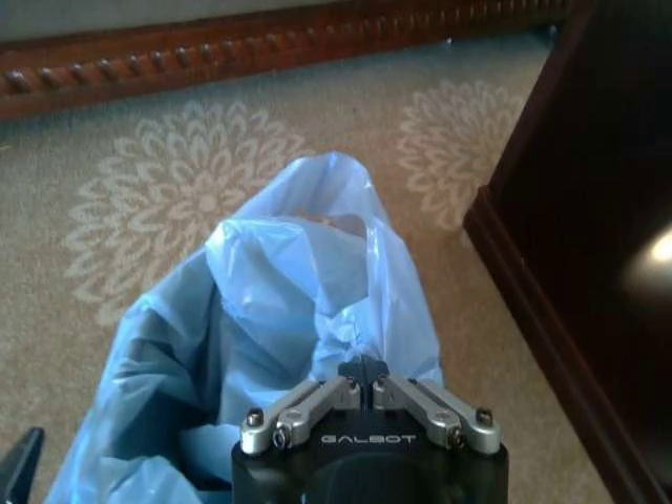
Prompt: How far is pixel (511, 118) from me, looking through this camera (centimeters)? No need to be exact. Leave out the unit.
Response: 82

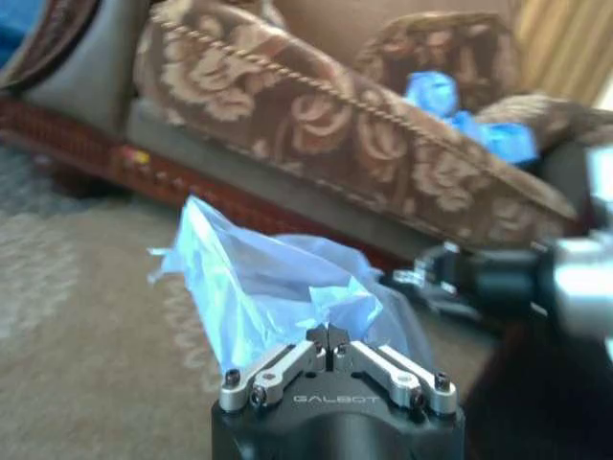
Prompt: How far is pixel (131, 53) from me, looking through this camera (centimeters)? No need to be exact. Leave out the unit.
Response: 68

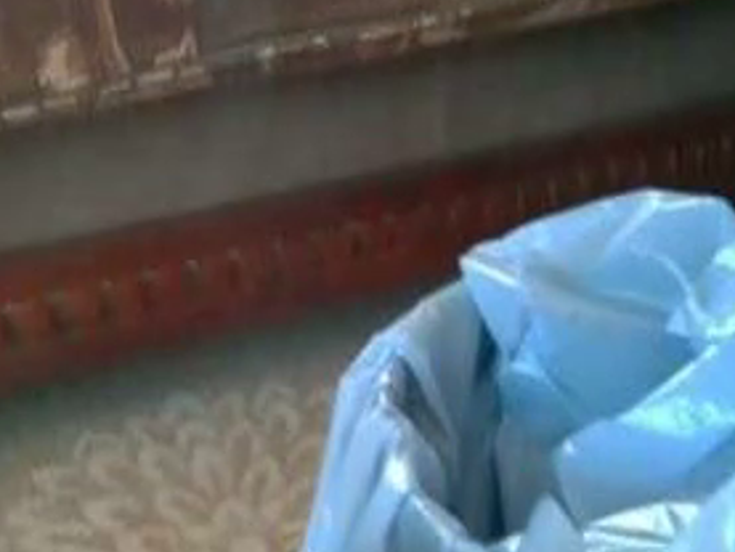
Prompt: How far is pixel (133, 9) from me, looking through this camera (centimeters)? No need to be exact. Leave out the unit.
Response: 61

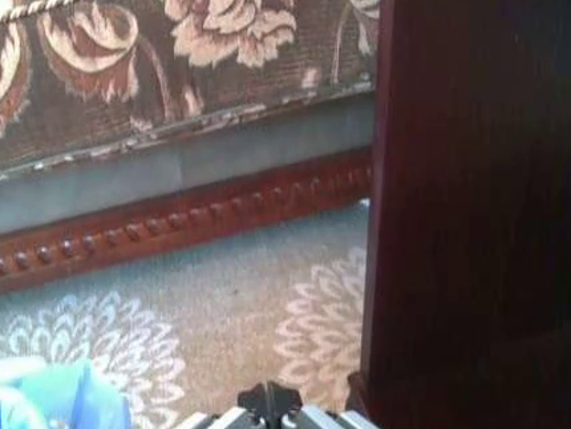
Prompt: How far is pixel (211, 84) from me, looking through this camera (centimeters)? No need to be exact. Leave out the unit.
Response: 65

